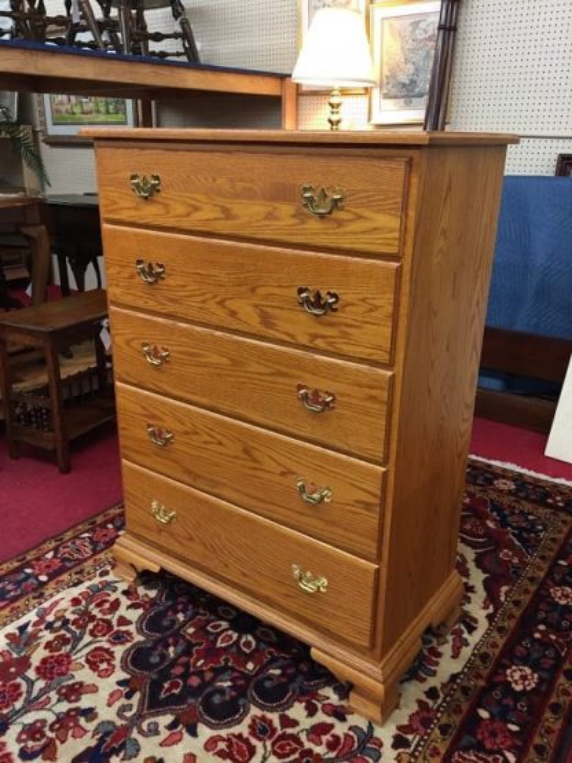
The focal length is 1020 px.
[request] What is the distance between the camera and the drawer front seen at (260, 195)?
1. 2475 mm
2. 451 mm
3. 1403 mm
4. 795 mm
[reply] 1
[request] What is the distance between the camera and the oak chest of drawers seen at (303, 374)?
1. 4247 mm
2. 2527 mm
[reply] 2
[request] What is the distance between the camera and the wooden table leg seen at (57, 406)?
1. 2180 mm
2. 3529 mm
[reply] 2
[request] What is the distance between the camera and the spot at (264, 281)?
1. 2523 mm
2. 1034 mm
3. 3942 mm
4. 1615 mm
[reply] 1
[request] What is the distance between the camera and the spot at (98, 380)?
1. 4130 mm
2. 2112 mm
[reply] 1
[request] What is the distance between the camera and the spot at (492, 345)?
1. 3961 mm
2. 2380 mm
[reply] 1
